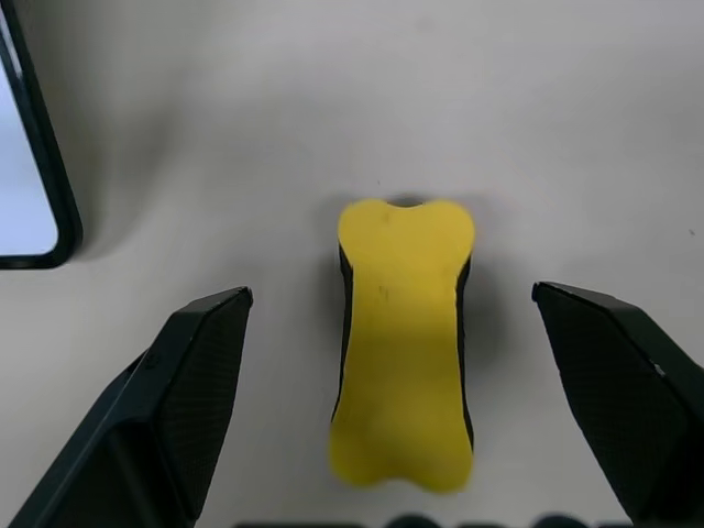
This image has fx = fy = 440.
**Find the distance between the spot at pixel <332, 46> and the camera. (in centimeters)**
That's 12.6 cm.

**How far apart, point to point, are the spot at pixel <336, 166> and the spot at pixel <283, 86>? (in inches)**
About 1.1 in apart.

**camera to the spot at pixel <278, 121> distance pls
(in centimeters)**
The camera is 12.9 cm from the spot at pixel <278, 121>.

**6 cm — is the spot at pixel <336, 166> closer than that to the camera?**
No.

